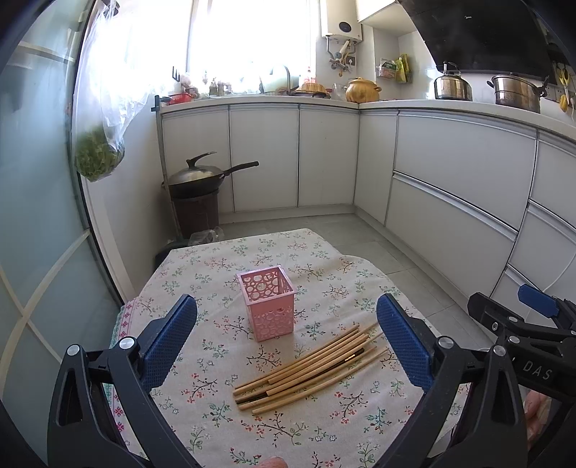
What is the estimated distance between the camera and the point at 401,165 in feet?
3.14

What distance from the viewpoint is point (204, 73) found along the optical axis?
1.38 metres

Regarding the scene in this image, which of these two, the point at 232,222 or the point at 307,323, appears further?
the point at 232,222

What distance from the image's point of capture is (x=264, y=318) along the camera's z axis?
32.3cm

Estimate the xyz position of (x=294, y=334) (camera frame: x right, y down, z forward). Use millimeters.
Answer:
(11, 174, 361)

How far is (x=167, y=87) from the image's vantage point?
1017mm

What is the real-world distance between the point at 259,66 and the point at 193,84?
22.77 inches

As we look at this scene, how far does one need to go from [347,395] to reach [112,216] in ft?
2.57

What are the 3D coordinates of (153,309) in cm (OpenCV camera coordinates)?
(-28.7, 15.8, 38.9)

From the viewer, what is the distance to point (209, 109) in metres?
1.04

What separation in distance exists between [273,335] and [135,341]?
317mm

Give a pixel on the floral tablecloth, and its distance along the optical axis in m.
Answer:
[317, 425], 0.211 m

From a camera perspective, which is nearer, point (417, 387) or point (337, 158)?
point (417, 387)

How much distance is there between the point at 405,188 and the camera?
959 millimetres

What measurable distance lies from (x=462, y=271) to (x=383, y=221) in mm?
589

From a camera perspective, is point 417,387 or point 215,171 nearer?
point 417,387

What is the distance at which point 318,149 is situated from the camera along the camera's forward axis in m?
1.28

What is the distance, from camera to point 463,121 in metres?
0.53
